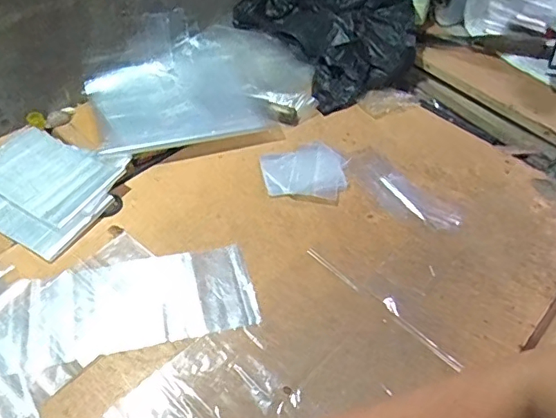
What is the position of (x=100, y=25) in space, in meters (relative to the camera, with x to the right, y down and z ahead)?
(-0.259, -0.268, 0.740)

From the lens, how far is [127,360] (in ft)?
1.722

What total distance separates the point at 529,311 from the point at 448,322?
0.102m

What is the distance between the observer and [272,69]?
2.816ft

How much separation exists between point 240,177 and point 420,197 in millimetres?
255

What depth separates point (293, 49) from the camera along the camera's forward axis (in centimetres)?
88.0

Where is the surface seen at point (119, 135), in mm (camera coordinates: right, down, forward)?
(-226, -105, 726)

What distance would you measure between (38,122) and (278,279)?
0.440 meters

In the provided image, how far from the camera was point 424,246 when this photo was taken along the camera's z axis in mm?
652

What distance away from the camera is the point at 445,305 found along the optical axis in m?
0.593

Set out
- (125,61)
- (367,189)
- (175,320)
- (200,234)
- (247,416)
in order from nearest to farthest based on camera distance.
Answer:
(247,416) < (175,320) < (200,234) < (367,189) < (125,61)

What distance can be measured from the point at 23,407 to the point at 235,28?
2.159ft

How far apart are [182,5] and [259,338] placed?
1.819 ft

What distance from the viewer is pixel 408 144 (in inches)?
30.68

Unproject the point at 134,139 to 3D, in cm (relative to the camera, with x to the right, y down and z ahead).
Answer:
(-20.5, -9.9, 72.5)

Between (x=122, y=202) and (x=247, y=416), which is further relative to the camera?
(x=122, y=202)

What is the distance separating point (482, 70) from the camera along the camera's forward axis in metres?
0.874

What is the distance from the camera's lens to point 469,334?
57.0 cm

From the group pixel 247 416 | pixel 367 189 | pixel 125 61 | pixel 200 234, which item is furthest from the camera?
pixel 125 61

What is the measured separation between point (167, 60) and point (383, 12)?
370 millimetres

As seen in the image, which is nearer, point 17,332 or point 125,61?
point 17,332

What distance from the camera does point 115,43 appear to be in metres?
0.775

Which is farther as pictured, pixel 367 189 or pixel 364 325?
pixel 367 189
